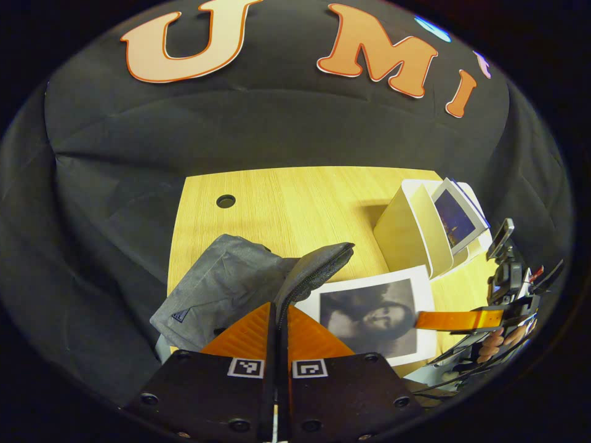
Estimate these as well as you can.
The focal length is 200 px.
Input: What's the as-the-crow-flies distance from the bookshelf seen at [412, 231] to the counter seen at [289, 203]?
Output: Roughly 34.9 centimetres in a straight line.
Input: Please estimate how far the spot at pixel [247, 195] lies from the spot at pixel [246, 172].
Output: Approximately 12.5 centimetres.
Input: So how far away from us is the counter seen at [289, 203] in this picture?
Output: Looks like 57.7 centimetres.
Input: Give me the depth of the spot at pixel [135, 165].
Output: Estimated at 46.8 centimetres.
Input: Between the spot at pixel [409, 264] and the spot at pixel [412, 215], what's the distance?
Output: The distance is about 12.7 centimetres.
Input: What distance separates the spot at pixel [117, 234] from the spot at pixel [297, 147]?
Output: Best guess: 79.0 centimetres.
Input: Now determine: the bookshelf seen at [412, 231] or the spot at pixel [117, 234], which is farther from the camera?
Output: The spot at pixel [117, 234], I'd say.
